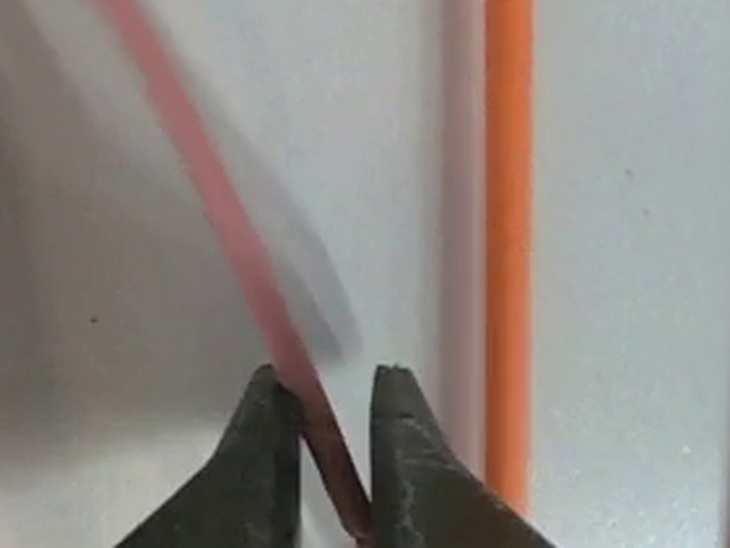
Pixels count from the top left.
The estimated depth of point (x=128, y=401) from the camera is 14.3 centimetres.
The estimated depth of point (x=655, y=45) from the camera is 16.7 centimetres.
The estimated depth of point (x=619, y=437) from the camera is 17.6 centimetres.
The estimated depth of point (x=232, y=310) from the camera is 14.7 centimetres.
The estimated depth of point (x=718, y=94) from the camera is 17.3 centimetres.
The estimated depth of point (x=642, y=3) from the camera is 16.5 centimetres.
